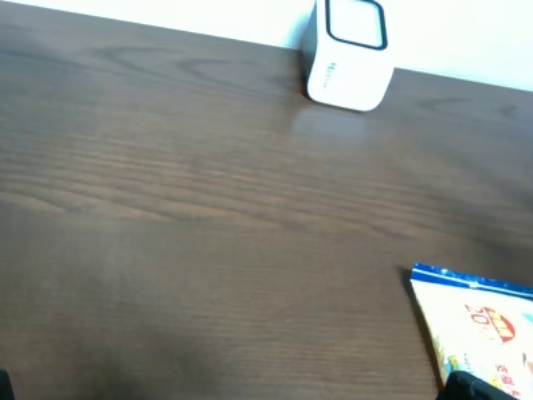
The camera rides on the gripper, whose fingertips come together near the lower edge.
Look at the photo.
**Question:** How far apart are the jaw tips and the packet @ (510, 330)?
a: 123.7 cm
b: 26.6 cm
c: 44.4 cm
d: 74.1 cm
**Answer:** b

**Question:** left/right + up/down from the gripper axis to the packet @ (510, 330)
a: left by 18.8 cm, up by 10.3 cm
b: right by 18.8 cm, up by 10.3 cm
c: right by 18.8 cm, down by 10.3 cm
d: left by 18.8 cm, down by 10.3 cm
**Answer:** c

